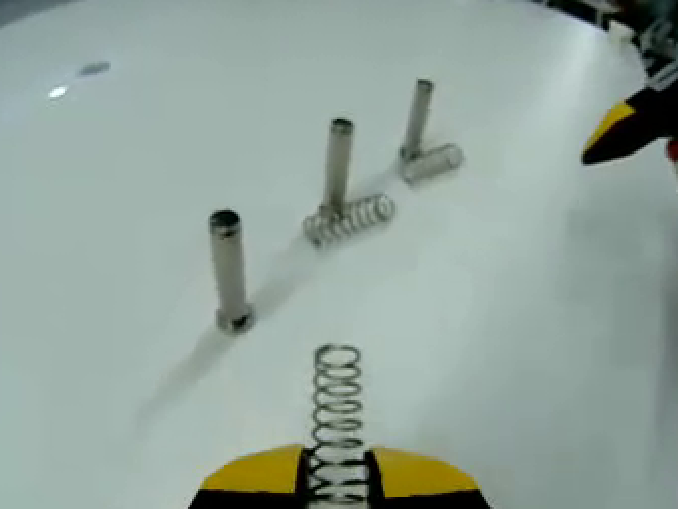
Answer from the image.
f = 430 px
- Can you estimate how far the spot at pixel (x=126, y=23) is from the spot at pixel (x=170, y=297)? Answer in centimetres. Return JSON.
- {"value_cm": 57.6}
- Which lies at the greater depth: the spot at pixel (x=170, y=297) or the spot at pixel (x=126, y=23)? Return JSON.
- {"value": "spot at pixel (x=126, y=23)"}
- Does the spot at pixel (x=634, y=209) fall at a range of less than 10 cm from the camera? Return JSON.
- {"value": false}
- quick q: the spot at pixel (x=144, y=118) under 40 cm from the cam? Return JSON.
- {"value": true}
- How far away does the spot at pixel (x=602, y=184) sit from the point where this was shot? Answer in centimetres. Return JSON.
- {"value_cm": 31.6}
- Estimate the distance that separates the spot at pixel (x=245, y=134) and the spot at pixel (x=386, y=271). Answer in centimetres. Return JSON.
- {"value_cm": 15.9}
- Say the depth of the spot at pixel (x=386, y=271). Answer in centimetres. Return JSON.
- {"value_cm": 21.7}
